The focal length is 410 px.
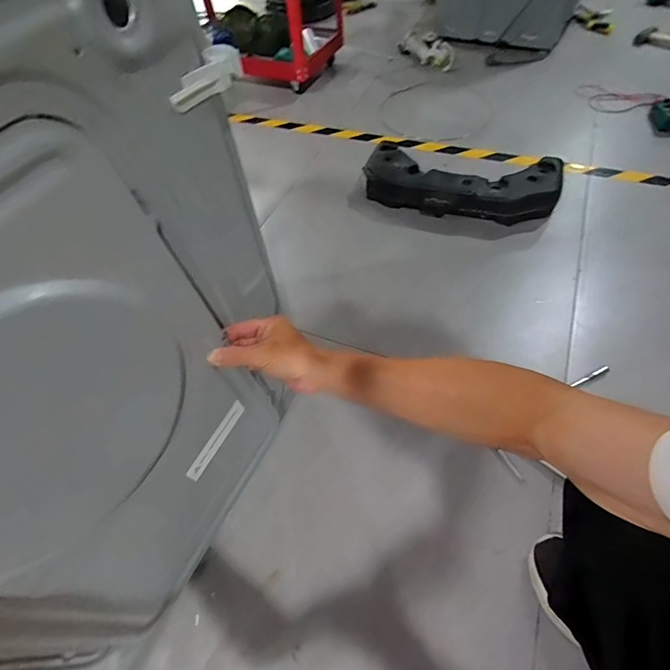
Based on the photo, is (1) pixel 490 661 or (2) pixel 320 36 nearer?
(1) pixel 490 661

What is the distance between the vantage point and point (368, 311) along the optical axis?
924 millimetres

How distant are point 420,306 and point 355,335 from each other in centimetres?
16.4

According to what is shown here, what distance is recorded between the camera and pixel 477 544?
619 mm

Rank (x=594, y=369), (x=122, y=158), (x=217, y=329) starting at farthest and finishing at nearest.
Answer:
1. (x=594, y=369)
2. (x=217, y=329)
3. (x=122, y=158)

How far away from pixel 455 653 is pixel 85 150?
70.5cm

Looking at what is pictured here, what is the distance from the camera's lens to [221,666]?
0.58 m

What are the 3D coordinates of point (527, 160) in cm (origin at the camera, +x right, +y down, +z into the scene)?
(55.1, -50.0, 114.9)

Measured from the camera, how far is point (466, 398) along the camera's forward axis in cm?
35.9

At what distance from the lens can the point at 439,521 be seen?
2.099 feet

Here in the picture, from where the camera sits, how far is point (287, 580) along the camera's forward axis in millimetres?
628

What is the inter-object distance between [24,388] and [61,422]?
0.139ft

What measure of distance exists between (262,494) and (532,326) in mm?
623

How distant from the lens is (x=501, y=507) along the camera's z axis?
2.048 ft

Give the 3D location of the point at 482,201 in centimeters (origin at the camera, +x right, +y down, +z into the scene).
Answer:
(36.3, -32.8, 99.1)

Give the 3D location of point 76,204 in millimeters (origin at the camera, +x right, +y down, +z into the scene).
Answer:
(-164, -83, 261)

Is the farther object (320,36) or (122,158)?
(320,36)

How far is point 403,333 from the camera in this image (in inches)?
35.78

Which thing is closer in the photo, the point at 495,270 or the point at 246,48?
the point at 495,270

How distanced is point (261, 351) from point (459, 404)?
0.20 meters

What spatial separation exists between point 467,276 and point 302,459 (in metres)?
0.51

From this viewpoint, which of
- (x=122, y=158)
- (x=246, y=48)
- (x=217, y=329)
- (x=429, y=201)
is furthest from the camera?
(x=246, y=48)

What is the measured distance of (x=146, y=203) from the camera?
1.008 feet
